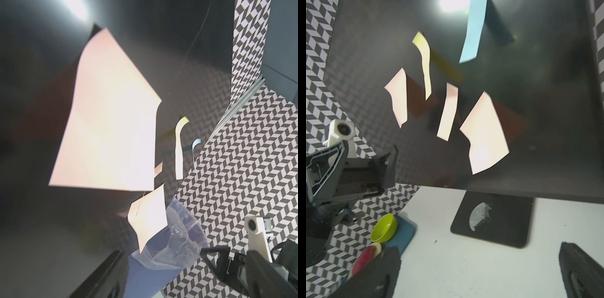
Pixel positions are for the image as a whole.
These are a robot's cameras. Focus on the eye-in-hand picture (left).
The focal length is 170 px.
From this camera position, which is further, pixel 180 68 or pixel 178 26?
pixel 180 68

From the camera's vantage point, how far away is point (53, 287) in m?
0.17

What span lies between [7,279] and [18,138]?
0.329ft

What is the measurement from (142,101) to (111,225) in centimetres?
14.5

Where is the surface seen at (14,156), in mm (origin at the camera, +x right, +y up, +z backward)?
(-60, -4, -87)

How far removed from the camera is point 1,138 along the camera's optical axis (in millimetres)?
80

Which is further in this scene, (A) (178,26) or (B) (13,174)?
(A) (178,26)

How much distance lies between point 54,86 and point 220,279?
0.40m

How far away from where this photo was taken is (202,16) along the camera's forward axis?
5.30 inches

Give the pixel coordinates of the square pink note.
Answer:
[110,123]

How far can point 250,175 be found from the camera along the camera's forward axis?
0.65 meters

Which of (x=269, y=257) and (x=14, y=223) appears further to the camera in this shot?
(x=269, y=257)

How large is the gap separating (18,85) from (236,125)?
0.80m

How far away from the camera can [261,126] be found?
68.0cm

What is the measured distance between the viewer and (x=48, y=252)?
5.55 inches

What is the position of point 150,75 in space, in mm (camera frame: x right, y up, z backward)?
(2, 49, -124)

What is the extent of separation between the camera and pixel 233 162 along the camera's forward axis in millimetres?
697

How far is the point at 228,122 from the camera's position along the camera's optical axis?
748 mm
